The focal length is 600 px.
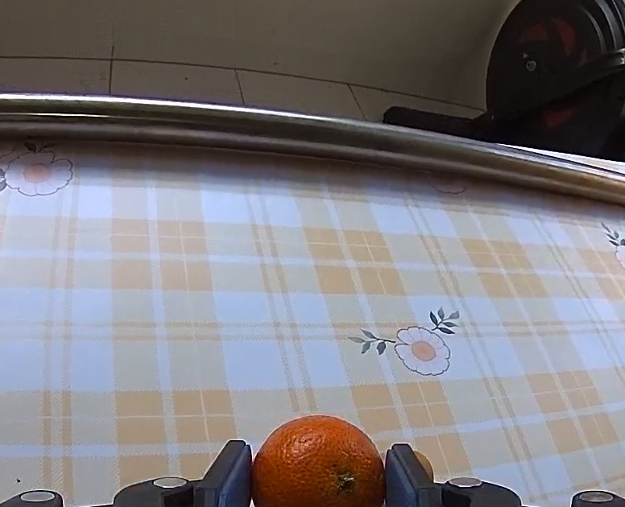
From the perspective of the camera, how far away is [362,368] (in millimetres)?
280

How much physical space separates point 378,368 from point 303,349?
0.038m

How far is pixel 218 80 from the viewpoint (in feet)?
4.456

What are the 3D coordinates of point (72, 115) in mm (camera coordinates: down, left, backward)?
(-82, 137, -324)

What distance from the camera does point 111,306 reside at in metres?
0.264

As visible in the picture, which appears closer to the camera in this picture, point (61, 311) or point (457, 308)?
point (61, 311)

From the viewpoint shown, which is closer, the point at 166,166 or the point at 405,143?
the point at 166,166

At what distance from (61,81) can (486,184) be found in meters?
1.074

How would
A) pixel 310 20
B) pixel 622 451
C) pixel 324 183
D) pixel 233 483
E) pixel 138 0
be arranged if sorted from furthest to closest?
pixel 310 20, pixel 138 0, pixel 324 183, pixel 622 451, pixel 233 483

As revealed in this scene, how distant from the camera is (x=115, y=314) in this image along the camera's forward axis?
0.262 metres

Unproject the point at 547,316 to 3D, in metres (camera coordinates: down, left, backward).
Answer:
(0.037, -0.144, -0.350)

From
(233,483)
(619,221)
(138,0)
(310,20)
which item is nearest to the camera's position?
(233,483)

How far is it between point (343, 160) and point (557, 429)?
21.5 cm

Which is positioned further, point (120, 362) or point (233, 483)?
point (120, 362)

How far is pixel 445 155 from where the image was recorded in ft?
1.351

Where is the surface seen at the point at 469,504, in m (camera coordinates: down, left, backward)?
(0.042, -0.027, -0.093)

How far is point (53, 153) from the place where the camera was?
12.76 inches

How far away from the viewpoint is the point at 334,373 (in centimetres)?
27.5

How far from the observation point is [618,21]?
1.030 metres

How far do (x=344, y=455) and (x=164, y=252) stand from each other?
0.193 m

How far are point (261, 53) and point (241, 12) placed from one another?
0.125 m

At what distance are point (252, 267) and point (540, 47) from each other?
116.9cm

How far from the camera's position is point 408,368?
11.38 inches
